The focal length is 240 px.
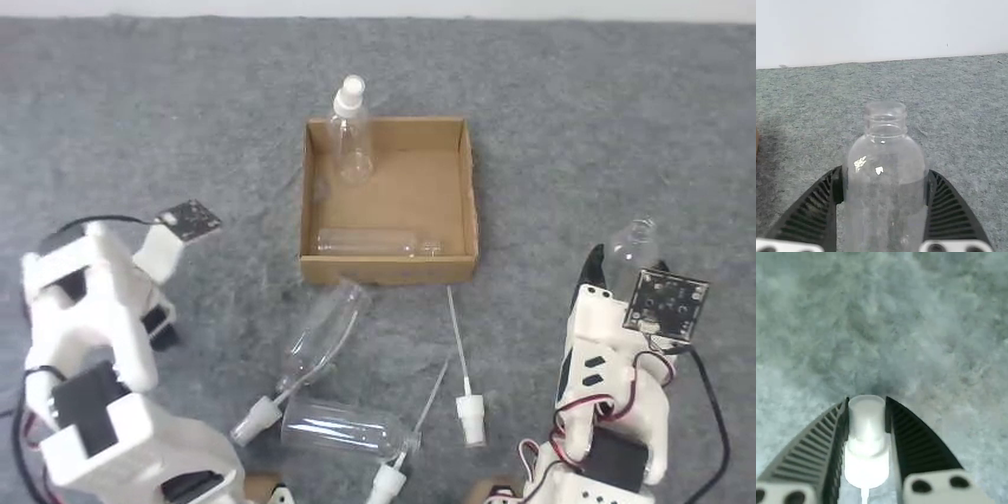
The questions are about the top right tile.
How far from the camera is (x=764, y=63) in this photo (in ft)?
1.322

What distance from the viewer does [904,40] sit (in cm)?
42.2

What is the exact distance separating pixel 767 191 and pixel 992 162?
0.824 feet

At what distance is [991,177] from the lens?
0.870 ft

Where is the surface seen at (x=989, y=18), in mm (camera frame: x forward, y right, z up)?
(428, 196, 195)

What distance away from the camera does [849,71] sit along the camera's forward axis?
406 mm

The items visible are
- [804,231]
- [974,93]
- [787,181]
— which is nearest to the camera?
[804,231]

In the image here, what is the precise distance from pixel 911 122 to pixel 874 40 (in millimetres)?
178

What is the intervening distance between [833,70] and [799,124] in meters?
0.135

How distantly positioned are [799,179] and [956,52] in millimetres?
371

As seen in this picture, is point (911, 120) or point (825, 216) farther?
point (911, 120)

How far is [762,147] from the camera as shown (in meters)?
0.281

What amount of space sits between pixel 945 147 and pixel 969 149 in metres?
0.030

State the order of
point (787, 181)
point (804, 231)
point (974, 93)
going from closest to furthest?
point (804, 231)
point (787, 181)
point (974, 93)

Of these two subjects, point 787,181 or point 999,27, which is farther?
point 999,27

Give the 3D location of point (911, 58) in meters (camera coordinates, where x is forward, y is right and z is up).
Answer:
(0.449, 0.056, 0.128)

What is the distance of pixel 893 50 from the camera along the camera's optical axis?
43.1 centimetres

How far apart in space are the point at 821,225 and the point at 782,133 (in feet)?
0.773

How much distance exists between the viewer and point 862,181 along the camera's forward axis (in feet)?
0.398

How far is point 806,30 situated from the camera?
0.381m

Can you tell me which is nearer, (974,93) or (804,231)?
(804,231)

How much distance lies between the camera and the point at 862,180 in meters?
0.121

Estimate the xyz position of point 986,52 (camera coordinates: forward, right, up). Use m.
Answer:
(0.476, 0.212, 0.149)
